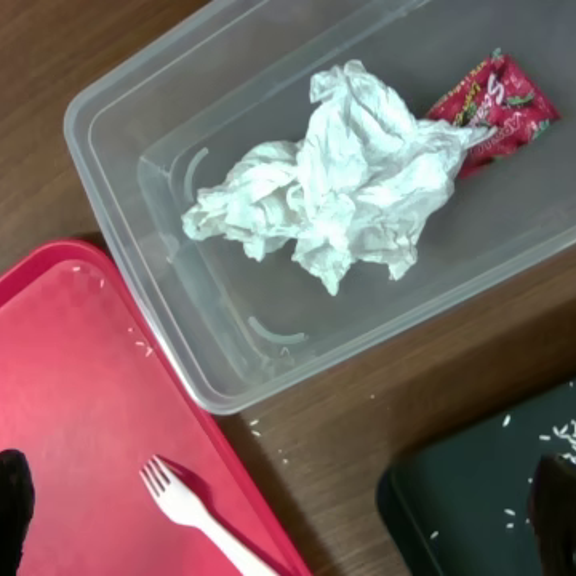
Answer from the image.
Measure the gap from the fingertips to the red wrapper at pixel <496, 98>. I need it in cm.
I estimate 28.8 centimetres.
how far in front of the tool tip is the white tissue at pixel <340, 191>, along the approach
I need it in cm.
Still 22.8 centimetres.
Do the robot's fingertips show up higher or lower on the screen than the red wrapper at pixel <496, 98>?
In the shot, the robot's fingertips appear lower than the red wrapper at pixel <496, 98>.
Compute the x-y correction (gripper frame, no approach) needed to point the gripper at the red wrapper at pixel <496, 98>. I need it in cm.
The gripper should go 12.7 centimetres to the right and 4.5 centimetres up.
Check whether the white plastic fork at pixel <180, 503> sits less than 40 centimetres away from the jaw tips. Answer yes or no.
Yes
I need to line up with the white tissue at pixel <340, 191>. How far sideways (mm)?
I'd say 33 millimetres to the right.
